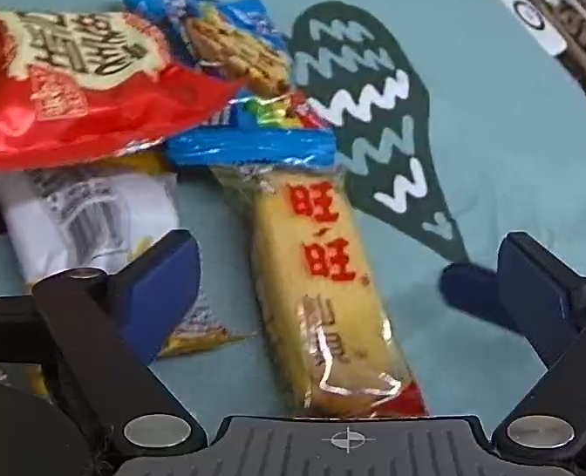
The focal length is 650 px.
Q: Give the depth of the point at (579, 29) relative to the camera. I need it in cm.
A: Roughly 67.0 cm.
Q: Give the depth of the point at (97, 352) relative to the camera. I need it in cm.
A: Roughly 8.2 cm.
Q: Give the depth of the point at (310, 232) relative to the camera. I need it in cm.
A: Roughly 21.1 cm.
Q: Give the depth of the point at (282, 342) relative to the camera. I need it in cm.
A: Roughly 19.4 cm.
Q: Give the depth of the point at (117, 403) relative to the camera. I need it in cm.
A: Roughly 7.3 cm.
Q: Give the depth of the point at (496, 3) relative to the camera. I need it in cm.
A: Roughly 41.9 cm.
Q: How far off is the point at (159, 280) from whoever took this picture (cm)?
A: Roughly 11.9 cm.
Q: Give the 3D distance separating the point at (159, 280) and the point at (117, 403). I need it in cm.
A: Roughly 4.8 cm.
